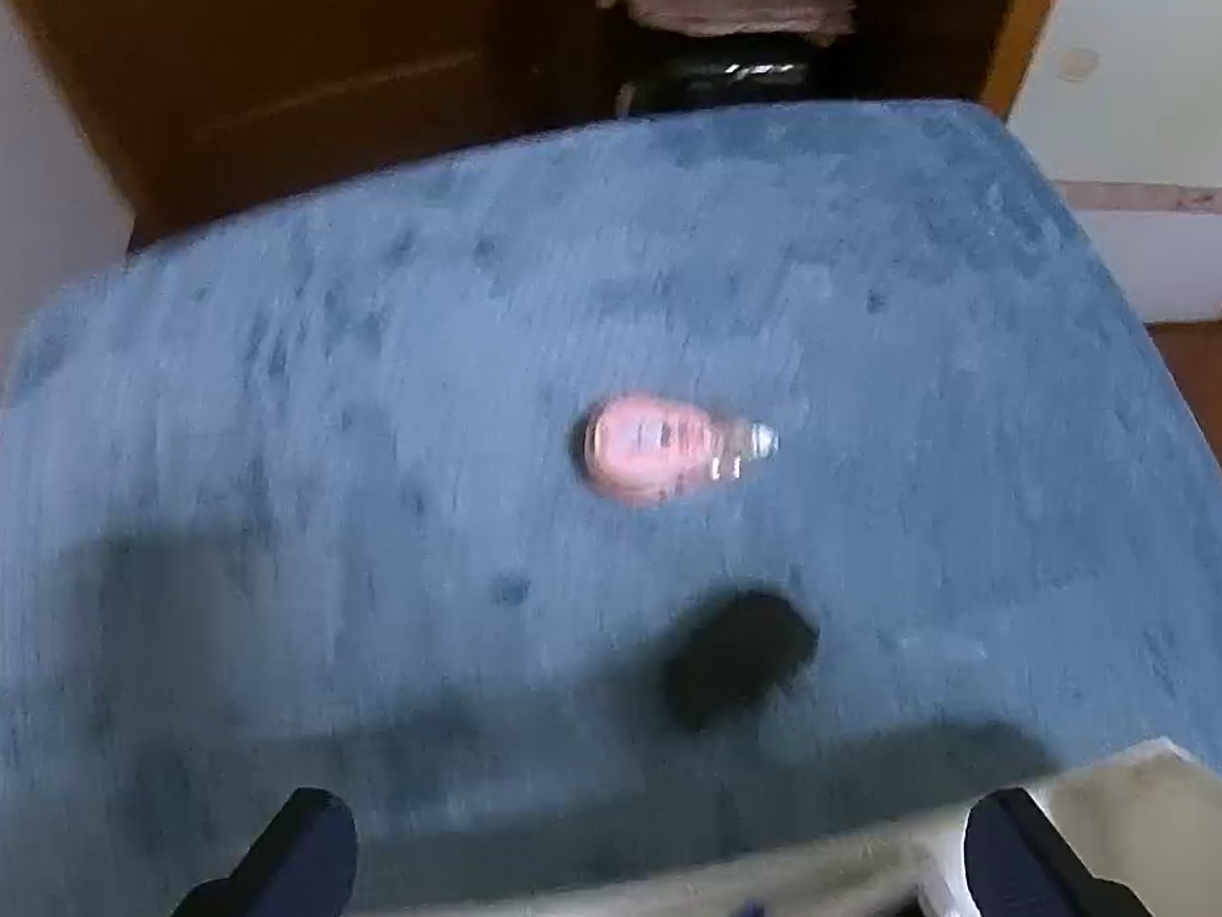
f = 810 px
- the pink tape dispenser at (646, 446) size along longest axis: 68 millimetres
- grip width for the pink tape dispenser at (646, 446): 42 millimetres
